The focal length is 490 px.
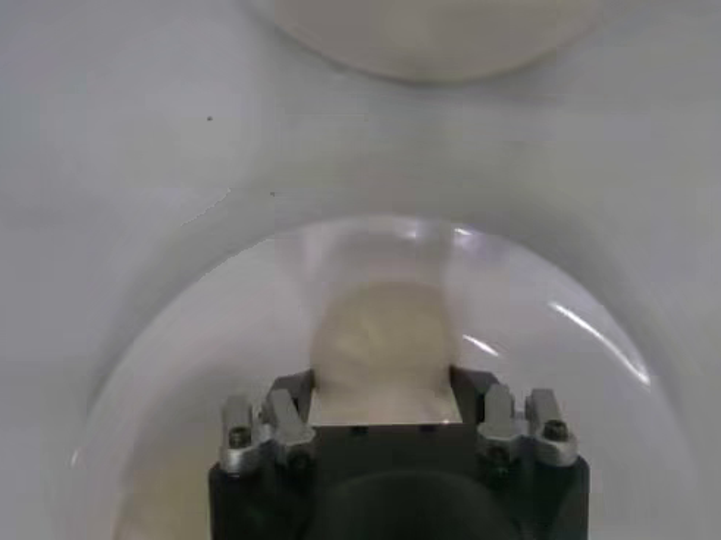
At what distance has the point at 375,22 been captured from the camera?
31.0cm

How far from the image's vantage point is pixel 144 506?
24.9 centimetres

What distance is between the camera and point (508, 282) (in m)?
0.274

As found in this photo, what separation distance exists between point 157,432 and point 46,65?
0.233 meters

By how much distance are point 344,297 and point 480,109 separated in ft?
0.500

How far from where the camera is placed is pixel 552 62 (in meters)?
0.321

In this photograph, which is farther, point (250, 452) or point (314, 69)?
point (314, 69)

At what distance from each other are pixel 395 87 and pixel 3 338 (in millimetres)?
272

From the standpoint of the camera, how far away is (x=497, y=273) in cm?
27.4

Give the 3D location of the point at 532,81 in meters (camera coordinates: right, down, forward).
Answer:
(0.113, -0.124, 0.318)

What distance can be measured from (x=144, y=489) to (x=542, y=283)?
239 mm

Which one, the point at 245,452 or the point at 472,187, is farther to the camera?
the point at 472,187

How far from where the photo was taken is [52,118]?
0.297 m

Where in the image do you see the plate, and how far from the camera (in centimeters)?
(179,352), 25.9 centimeters

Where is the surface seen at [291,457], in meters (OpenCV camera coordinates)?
(-0.020, 0.055, 0.143)

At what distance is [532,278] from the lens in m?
0.273

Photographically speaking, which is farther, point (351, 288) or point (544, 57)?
point (544, 57)

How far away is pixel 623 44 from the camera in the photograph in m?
0.326
